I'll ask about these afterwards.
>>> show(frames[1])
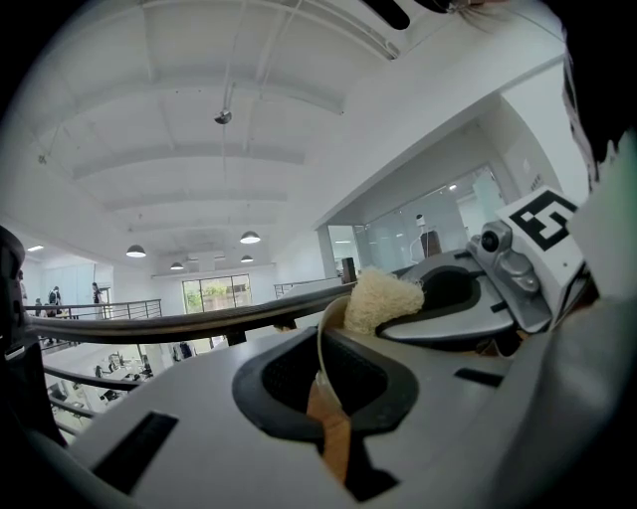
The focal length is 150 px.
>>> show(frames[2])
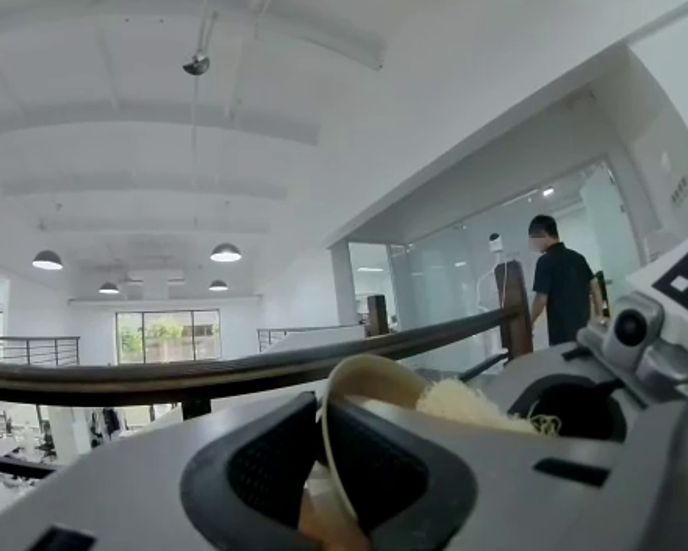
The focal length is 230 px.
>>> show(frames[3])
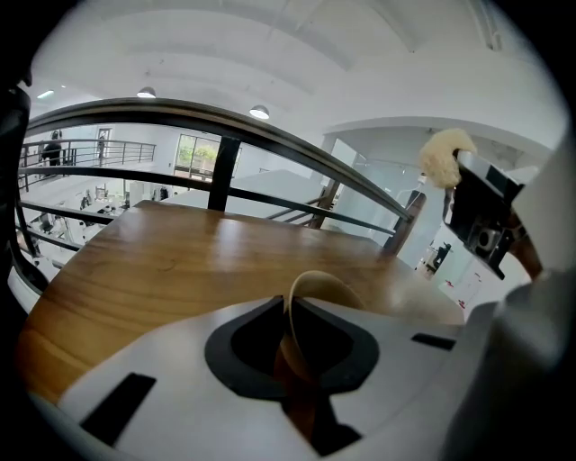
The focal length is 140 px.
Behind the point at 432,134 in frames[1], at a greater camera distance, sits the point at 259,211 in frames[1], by 376 centimetres.
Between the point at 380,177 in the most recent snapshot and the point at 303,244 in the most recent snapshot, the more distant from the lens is the point at 380,177 in the most recent snapshot.
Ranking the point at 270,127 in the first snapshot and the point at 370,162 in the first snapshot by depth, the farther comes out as the point at 270,127 in the first snapshot.
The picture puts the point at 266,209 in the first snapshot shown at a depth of 478 centimetres.
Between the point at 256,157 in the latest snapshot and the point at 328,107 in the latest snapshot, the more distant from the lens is the point at 256,157 in the latest snapshot.
